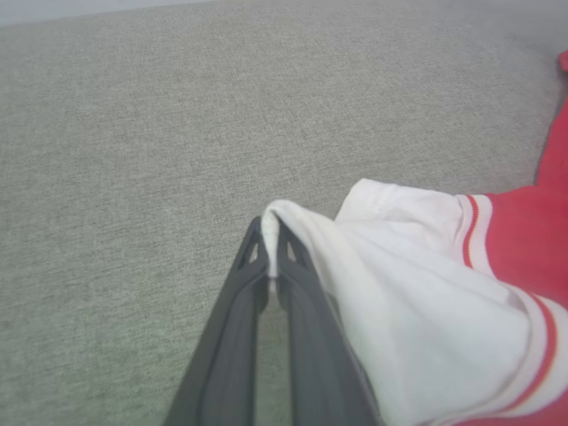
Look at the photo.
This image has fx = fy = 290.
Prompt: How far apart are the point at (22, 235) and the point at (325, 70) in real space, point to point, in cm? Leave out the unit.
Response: 22.3

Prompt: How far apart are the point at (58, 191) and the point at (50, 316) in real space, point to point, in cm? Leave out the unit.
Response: 6.8

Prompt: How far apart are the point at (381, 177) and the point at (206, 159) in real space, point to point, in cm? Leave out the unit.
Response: 10.5

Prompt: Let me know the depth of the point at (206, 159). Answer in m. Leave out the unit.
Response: 0.172

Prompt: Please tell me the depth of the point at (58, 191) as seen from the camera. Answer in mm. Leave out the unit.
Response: 155

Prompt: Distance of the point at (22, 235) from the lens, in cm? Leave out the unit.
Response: 14.1

